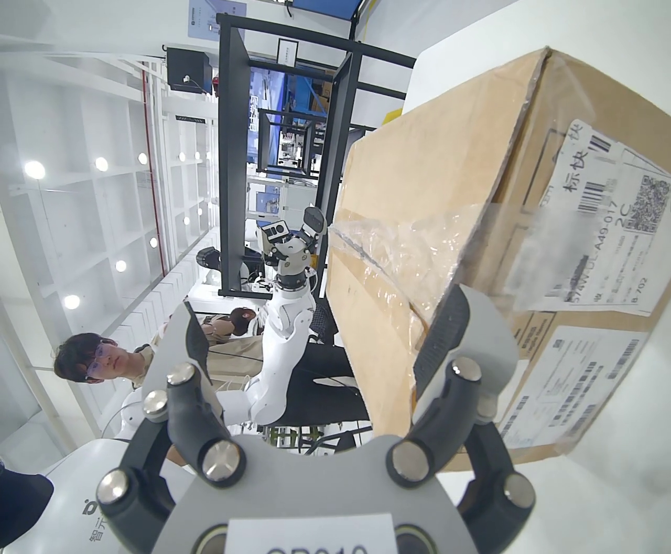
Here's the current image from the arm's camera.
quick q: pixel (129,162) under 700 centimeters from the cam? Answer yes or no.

yes

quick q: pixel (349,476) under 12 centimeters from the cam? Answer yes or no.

yes

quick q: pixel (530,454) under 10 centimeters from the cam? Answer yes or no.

no

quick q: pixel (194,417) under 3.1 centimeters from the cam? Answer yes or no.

no

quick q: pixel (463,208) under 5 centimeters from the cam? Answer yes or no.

no

